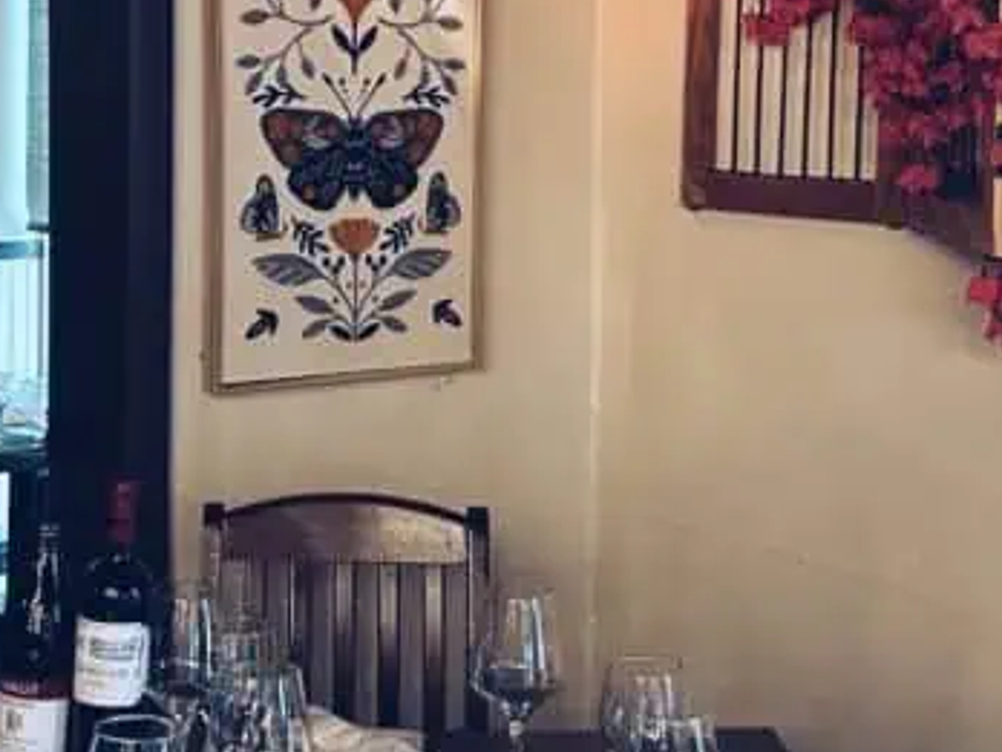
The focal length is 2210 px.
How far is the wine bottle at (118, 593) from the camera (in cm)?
222.5
